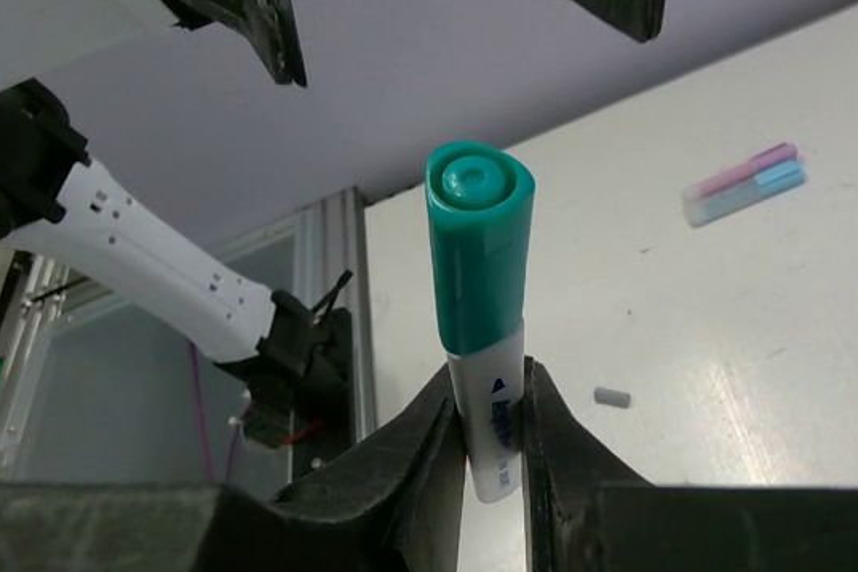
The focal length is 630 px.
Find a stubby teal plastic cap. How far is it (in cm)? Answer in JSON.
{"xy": [481, 189], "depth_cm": 6.6}
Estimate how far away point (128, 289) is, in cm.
46.0
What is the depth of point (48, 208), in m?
0.386
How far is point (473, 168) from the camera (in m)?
0.067
